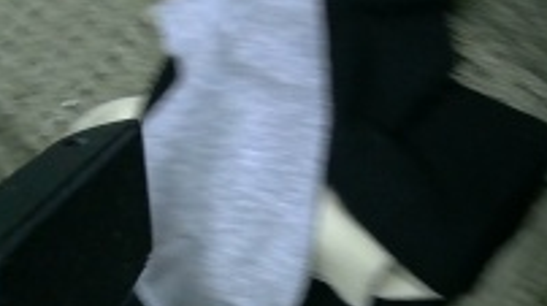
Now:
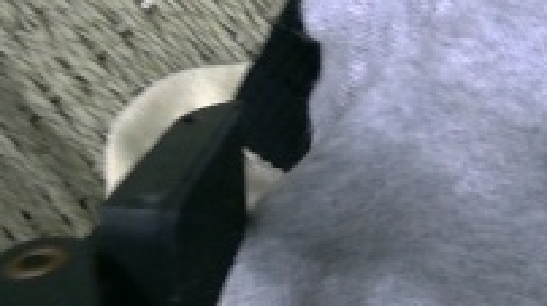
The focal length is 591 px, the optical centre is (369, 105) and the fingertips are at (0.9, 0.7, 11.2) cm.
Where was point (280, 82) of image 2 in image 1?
[164, 91]
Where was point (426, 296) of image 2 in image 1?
[243, 184]
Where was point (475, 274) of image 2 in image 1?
[269, 167]
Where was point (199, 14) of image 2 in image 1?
[126, 73]
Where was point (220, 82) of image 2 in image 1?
[135, 103]
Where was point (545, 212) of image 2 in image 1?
[304, 128]
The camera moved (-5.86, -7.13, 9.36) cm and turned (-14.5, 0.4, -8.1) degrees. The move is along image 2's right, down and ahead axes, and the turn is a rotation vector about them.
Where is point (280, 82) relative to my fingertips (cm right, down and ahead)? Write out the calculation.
Same point in image 1: (164, 91)
Lens distortion: small
With the camera's turn undone = (164, 91) rotated by (14.5, -0.4, 8.1) degrees = (165, -94)
Disparity in y = -94 - 82 = -176 px
Pixels from centre = -94 - 105 = -199 px
Depth = (focal length * move down - pixels from centre * move ahead) / disparity = (591 * (-7.13) - (-199) * 9.36) / (-176) = (-4213.83 - (-1862.64)) / (-176) = -2351.19 / (-176) = 13.4 cm
Right of the camera = (x - centre x) * depth / focal length = (280 - 369) * 13.4 / 591 = -2.0 cm
Down from the camera = (y - centre y) * depth / focal length = (82 - 105) * 13.4 / 591 = -0.5 cm
Offset = (right, down, depth) - fingertips = (-2.0, -0.5, 13.4) - (0.9, 0.7, 11.2) = (-2.9, -1.2, 2.2) cm
Between the fingers? no
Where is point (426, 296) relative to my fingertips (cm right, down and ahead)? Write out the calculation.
Same point in image 1: (243, 184)
Lens distortion: small
With the camera's turn undone = (243, 184) rotated by (14.5, -0.4, 8.1) degrees = (239, 15)
Disparity in y = 15 - 296 = -281 px
Pixels from centre = 15 - 105 = -90 px
Depth = (focal length * move down - pixels from centre * move ahead) / disparity = (591 * (-7.13) - (-90) * 9.36) / (-281) = (-4213.83 - (-842.4)) / (-281) = -3371.43 / (-281) = 12.0 cm
Right of the camera = (x - centre x) * depth / focal length = (426 - 369) * 12.0 / 591 = 1.2 cm
Down from the camera = (y - centre y) * depth / focal length = (296 - 105) * 12.0 / 591 = 3.9 cm
Offset = (right, down, depth) - fingertips = (1.2, 3.9, 12.0) - (0.9, 0.7, 11.2) = (0.3, 3.2, 0.8) cm
Between the fingers? no
